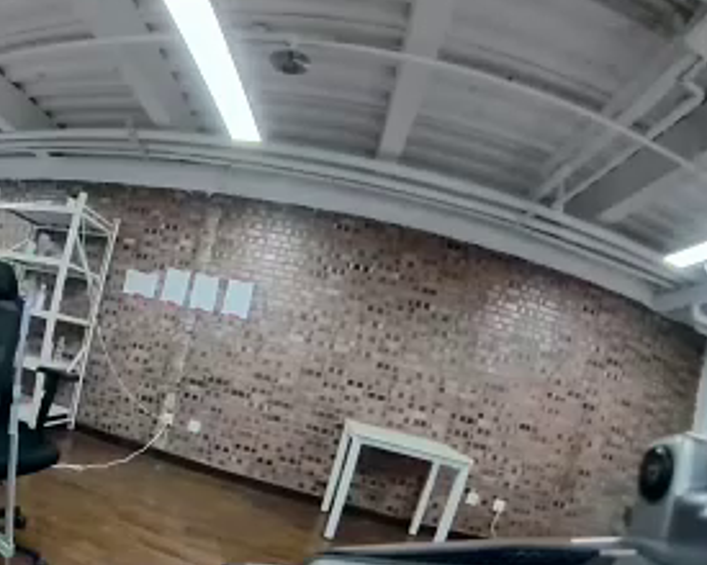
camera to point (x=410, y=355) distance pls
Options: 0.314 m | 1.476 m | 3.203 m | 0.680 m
3.203 m
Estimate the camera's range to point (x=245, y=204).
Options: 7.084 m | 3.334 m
3.334 m
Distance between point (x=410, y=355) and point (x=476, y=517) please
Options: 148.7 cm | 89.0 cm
148.7 cm
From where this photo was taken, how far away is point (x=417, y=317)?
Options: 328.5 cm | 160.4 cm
328.5 cm
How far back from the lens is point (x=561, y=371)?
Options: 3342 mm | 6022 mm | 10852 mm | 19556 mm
3342 mm
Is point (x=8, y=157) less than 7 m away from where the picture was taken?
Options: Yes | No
Yes
